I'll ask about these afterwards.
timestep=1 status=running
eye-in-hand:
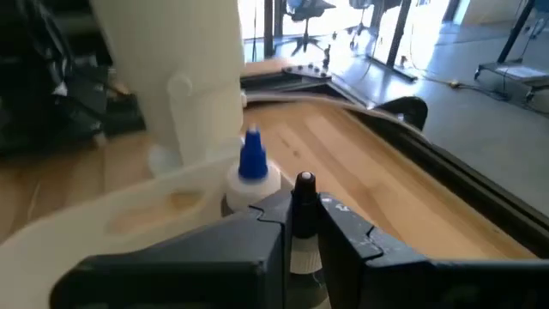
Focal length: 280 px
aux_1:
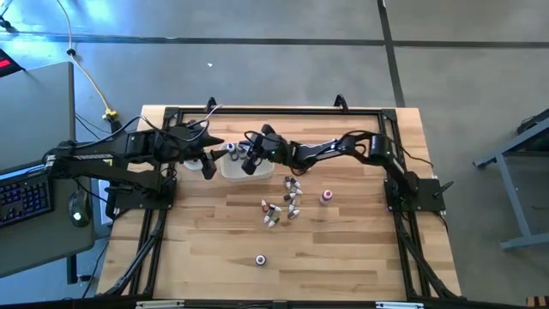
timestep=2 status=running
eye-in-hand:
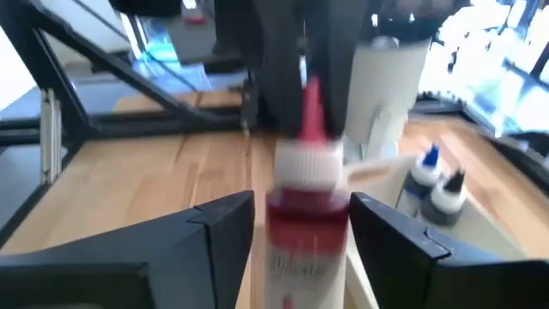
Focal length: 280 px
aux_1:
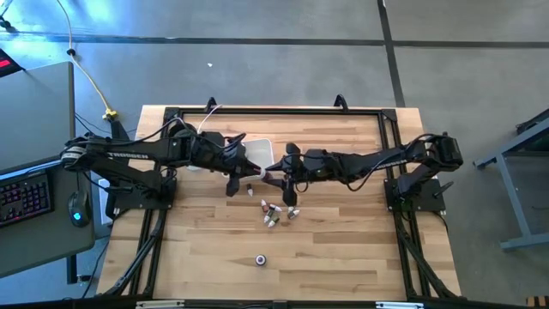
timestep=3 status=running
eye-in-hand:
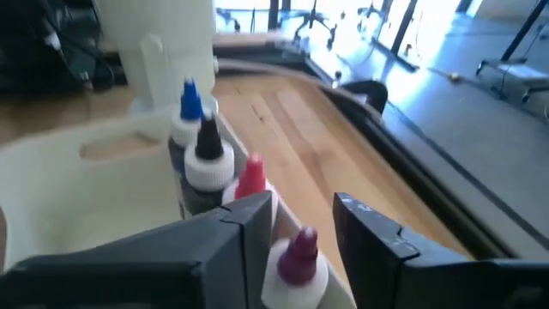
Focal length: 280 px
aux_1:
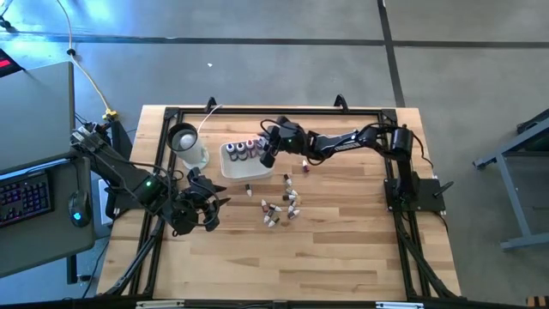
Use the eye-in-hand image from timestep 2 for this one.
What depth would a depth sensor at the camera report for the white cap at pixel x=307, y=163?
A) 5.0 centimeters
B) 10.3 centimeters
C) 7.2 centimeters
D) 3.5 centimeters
B)
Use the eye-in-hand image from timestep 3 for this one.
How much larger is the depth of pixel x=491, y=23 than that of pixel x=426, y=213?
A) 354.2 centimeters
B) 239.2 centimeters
A)
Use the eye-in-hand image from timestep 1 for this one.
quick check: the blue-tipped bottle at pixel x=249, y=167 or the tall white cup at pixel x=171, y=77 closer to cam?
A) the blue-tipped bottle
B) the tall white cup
A)
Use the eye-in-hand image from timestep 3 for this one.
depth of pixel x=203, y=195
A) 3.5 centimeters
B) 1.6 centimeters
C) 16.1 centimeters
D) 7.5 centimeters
C)
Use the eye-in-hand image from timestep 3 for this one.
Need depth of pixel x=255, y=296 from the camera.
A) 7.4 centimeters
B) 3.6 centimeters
A)
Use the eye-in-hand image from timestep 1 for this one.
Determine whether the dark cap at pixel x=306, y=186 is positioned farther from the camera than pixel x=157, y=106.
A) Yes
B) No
B)
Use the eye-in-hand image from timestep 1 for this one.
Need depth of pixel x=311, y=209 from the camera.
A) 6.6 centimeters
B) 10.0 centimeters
B)
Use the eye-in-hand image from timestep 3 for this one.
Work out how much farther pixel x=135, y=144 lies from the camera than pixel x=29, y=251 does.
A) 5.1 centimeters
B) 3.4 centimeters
A)
